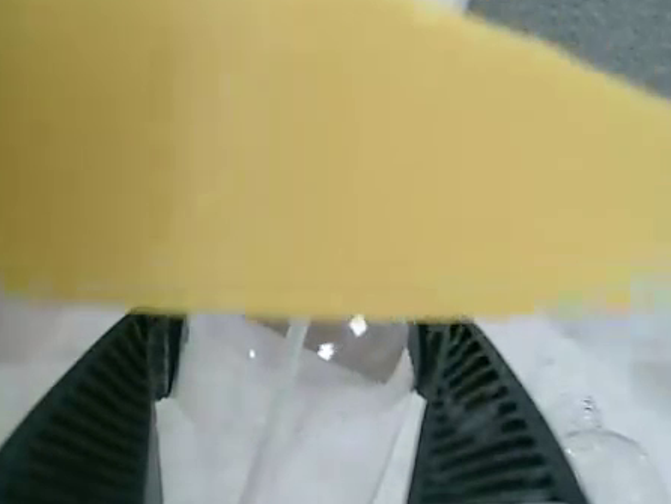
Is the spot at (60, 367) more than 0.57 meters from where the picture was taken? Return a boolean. False
